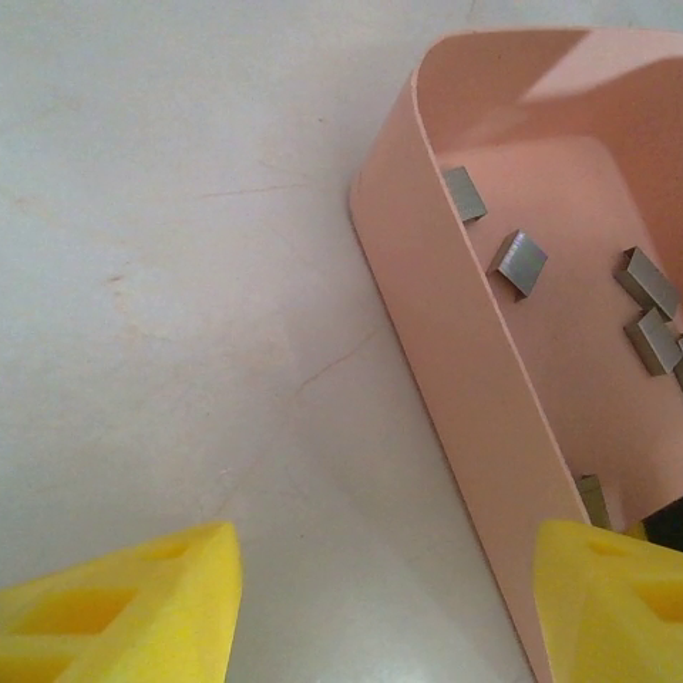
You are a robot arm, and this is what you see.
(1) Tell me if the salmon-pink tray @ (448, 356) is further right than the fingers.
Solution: Yes
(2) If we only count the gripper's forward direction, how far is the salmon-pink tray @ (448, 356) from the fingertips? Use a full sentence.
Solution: The salmon-pink tray @ (448, 356) lies ahead of the gripper tips, along the gripper axis, by 4 centimetres.
